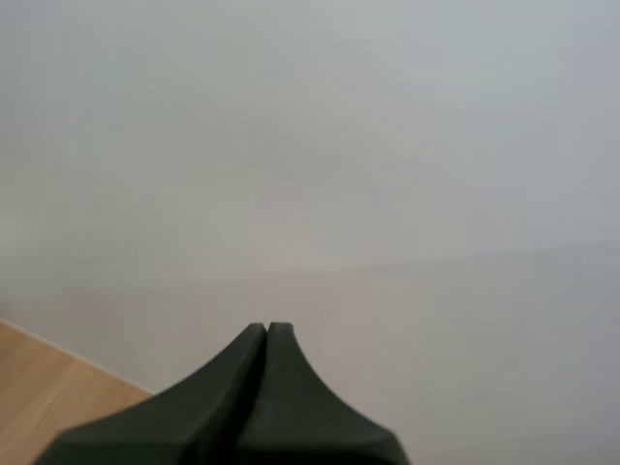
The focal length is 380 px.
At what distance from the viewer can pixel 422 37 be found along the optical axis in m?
0.207

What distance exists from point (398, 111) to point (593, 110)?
0.105 m

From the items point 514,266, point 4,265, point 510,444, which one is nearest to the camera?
point 514,266

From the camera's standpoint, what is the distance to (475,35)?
20.1cm

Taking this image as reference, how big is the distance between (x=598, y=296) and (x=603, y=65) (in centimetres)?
15.6

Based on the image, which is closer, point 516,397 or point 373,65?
point 373,65

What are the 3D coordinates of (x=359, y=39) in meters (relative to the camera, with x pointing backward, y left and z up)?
(-0.215, -0.027, 0.114)

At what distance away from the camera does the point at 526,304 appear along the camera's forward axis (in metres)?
0.279

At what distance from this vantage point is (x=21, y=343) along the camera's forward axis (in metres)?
0.497

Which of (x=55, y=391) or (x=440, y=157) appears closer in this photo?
(x=440, y=157)

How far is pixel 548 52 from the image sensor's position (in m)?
0.196

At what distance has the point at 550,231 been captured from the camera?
0.802ft

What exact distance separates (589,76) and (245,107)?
0.200 m

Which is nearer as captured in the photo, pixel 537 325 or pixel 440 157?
pixel 440 157

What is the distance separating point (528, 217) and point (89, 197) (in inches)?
13.81

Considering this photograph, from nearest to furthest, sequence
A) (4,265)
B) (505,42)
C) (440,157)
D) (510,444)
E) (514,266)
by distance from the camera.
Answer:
(505,42)
(440,157)
(514,266)
(510,444)
(4,265)

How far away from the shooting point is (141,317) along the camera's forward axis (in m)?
0.408

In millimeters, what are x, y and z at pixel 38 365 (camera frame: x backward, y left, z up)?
(-483, 356, -168)

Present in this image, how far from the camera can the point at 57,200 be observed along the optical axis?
0.344m

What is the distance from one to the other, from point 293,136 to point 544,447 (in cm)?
37.7

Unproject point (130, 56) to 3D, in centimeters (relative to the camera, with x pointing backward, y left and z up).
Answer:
(-25.4, 12.5, 12.3)

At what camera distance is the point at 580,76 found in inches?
7.81

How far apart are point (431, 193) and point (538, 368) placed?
0.185 m
